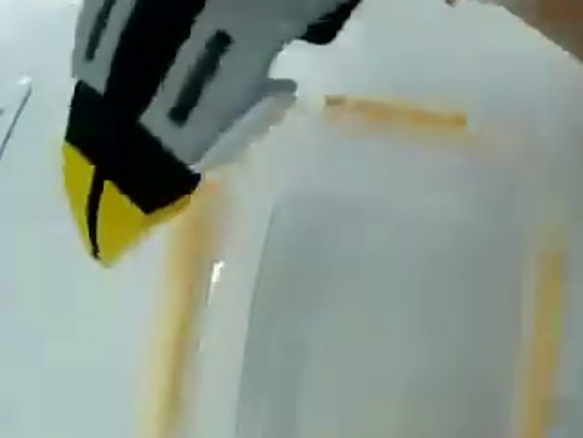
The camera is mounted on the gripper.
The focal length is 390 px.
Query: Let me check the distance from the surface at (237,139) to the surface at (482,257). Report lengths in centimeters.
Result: 16.1 centimeters
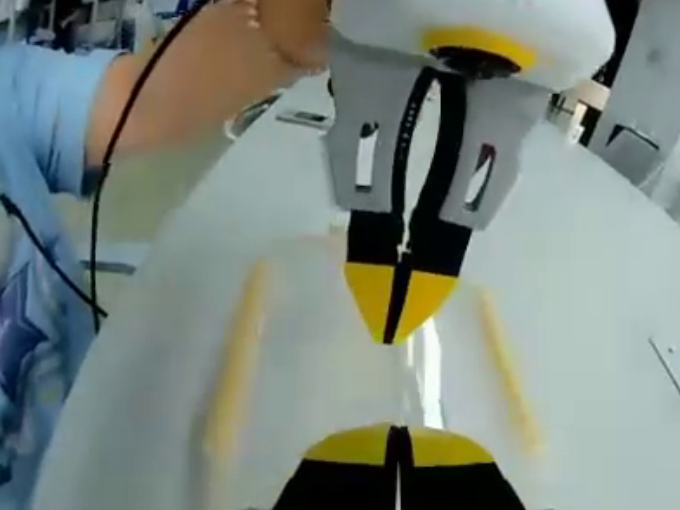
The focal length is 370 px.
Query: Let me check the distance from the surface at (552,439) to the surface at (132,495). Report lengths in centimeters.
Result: 28.2 centimeters
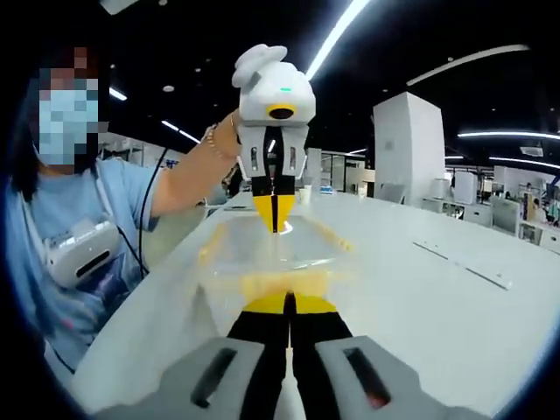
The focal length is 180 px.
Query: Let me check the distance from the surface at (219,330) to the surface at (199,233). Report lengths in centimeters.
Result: 36.2 centimeters
